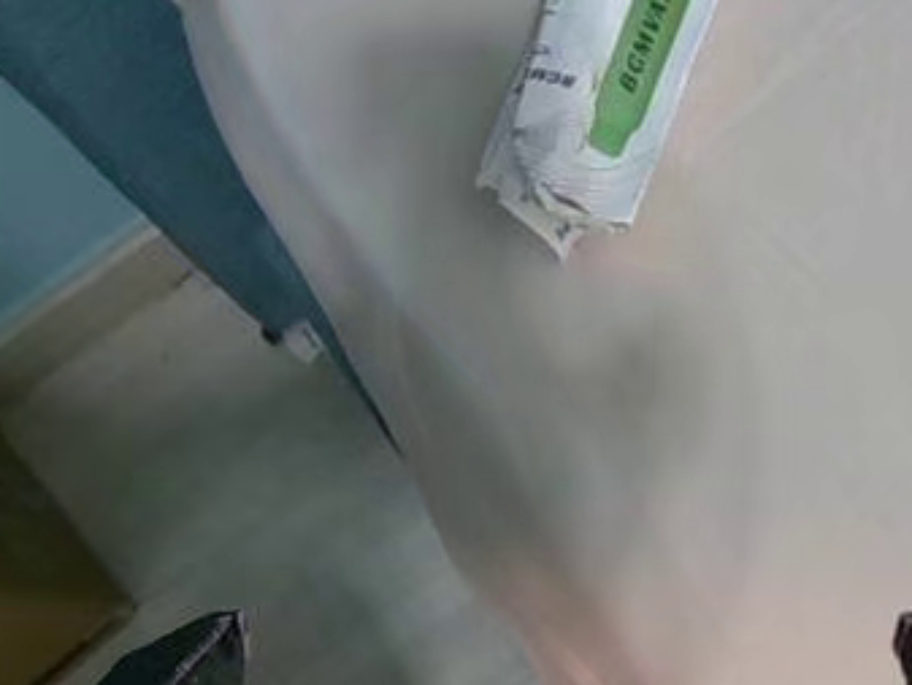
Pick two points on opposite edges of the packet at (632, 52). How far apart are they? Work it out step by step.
Actual span ≈ 4.6 cm
Edge pixels: (537, 16), (689, 74)
Span in the image = sqrt((689 - 537)^2 + (74 - 16)^2) = 163 px
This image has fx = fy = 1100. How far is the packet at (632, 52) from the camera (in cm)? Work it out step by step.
Depth = focal length * actual span / span in the image = 1100 * 4.6 / 163 = 31.0 cm
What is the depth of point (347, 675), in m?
0.71
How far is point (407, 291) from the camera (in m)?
0.31
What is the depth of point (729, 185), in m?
0.30
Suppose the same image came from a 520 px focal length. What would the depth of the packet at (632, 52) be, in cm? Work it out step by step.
Depth = focal length * actual span / span in the image = 520 * 4.6 / 163 = 14.7 cm
